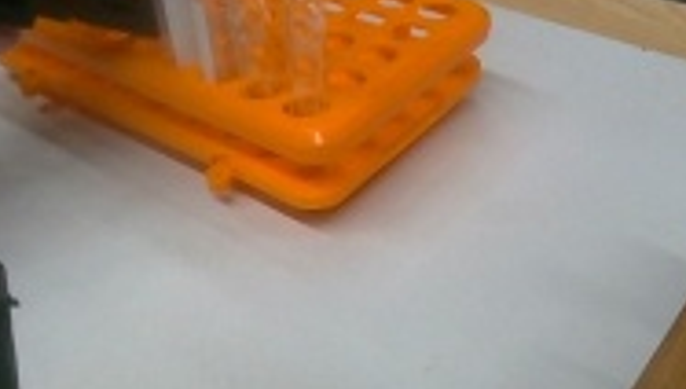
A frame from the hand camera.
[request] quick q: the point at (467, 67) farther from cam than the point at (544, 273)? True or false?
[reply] True.
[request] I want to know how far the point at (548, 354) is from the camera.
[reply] ~26.5 cm.
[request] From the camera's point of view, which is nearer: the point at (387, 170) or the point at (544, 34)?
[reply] The point at (387, 170).
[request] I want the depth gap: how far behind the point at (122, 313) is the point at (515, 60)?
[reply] ~12.0 cm.
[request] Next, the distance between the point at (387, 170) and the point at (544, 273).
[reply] ~8.6 cm.
